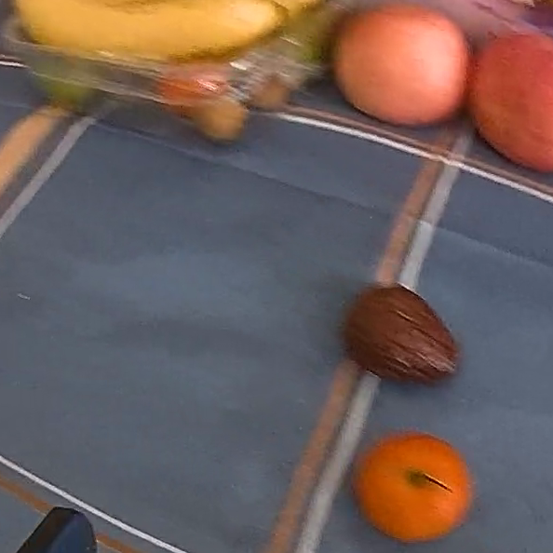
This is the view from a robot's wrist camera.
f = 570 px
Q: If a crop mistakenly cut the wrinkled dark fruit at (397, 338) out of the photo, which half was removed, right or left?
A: Right.
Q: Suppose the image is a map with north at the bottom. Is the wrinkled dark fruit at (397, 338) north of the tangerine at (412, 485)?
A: No.
